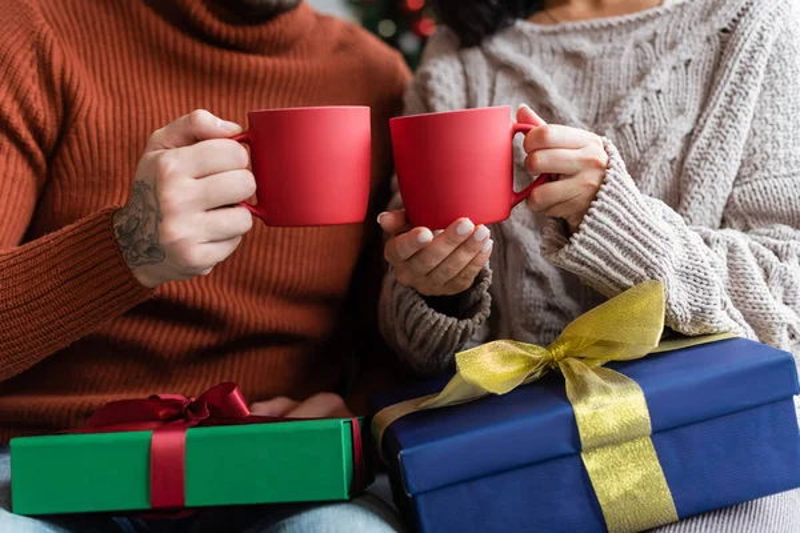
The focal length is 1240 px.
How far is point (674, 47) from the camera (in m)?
1.12
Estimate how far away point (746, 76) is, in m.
1.07
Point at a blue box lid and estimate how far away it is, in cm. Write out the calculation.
Location: (554, 419)
Opposite edges: (386, 455), (794, 363)
Apparent size = √((794 - 386)² + (455 - 363)²) = 418 px
Physical size ≈ 30.0 cm
Depth = focal length × physical size / apparent size = 1240 × 30.0 / 418 = 89.0 cm
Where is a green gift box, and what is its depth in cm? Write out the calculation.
Location: (187, 461)
Opposite edges: (14, 472), (360, 453)
Apparent size = √((360 - 14)² + (472 - 453)²) = 347 px
Physical size ≈ 24.9 cm
Depth = focal length × physical size / apparent size = 1240 × 24.9 / 347 = 89.0 cm
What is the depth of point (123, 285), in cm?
96.7
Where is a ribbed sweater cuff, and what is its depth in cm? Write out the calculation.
Location: (612, 236)
Opposite edges: (594, 287), (632, 180)
Apparent size = √((632 - 594)² + (287 - 180)²) = 114 px
Physical size ≈ 8.7 cm
Depth = focal length × physical size / apparent size = 1240 × 8.7 / 114 = 94.6 cm
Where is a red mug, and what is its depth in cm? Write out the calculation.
Location: (458, 165)
Opposite edges: (395, 167), (547, 176)
Apparent size = √((547 - 395)² + (176 - 167)²) = 152 px
Physical size ≈ 11.2 cm
Depth = focal length × physical size / apparent size = 1240 × 11.2 / 152 = 91.4 cm
